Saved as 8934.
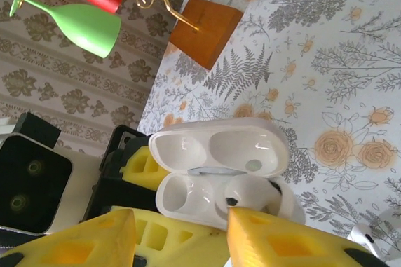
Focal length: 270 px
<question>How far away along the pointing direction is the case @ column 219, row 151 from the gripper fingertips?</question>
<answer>approx. 1.9 cm</answer>
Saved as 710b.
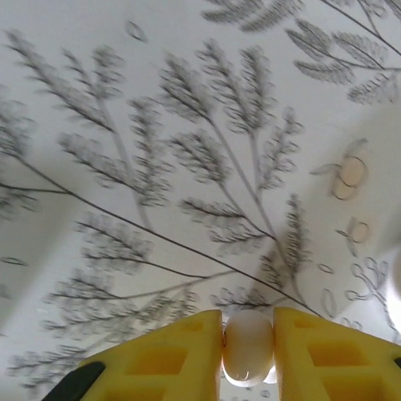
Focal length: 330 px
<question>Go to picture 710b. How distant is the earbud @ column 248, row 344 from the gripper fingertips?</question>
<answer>approx. 0.5 cm</answer>
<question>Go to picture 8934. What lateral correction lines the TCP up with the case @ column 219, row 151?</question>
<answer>1.4 cm right</answer>
